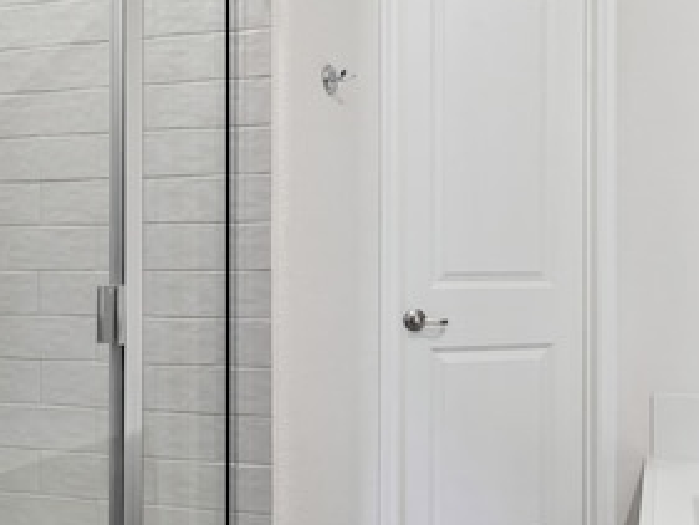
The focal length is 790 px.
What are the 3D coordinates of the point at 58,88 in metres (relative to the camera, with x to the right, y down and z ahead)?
(-0.56, -0.35, 1.68)

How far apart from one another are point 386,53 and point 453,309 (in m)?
0.75

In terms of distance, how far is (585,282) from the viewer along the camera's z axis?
2305mm

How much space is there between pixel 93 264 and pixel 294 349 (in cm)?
45

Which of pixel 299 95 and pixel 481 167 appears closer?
pixel 299 95

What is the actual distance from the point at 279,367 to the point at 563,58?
128 centimetres

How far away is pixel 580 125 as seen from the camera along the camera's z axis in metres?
2.31

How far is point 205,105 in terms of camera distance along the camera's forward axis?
5.72 ft

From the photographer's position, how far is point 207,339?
1760 millimetres

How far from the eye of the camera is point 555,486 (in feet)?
7.67

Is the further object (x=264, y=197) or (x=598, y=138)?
(x=598, y=138)

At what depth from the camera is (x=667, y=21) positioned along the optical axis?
2.15m

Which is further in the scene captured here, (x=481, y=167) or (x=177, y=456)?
(x=481, y=167)

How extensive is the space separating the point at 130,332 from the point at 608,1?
5.18ft

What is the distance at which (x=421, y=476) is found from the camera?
2.29 m

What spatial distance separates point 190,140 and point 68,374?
0.52 m

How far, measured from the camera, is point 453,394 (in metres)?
2.30

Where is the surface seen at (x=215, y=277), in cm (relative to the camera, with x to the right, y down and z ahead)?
(-28, 3, 177)

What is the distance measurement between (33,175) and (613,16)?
1.56m

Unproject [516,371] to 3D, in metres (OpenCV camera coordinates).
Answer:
(0.50, 0.33, 2.32)

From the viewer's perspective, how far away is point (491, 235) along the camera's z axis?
2.30 meters
